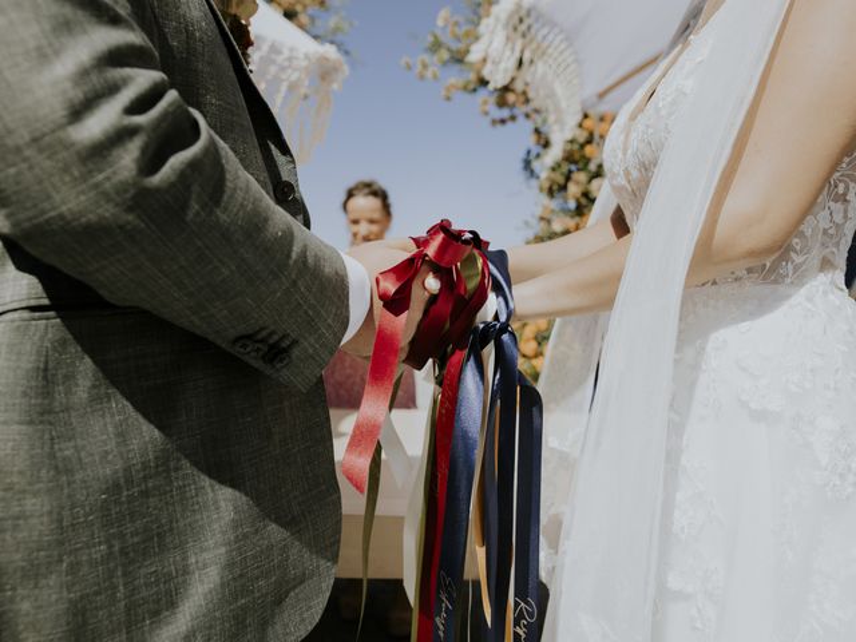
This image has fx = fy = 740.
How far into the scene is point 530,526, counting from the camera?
78 cm
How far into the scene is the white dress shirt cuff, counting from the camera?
65 cm
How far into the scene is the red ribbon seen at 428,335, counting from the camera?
75 cm
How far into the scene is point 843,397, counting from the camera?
72 cm
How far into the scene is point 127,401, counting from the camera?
55 cm
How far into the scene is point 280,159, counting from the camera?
65 cm
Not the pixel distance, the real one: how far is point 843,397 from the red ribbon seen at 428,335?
41 cm
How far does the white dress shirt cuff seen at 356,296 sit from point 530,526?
32 cm
